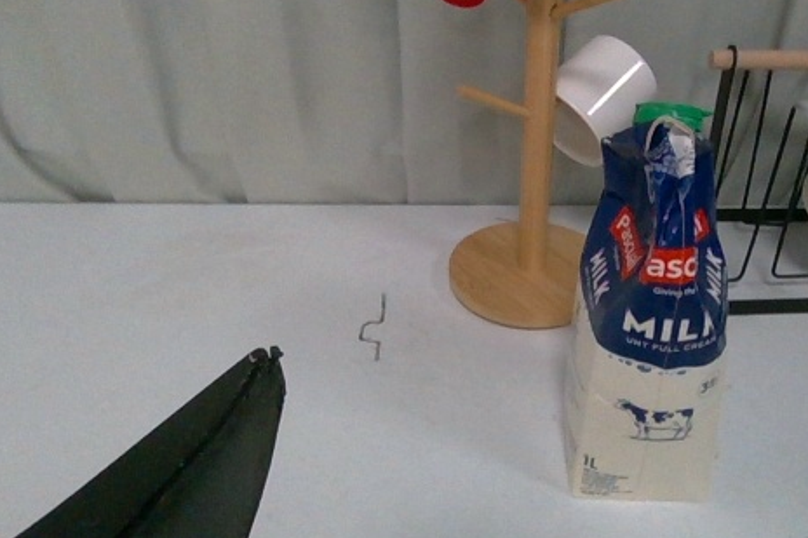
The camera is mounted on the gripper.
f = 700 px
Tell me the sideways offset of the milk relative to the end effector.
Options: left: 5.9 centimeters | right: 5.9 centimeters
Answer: right: 5.9 centimeters
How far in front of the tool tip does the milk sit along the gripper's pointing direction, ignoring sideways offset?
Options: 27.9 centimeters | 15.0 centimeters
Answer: 15.0 centimeters
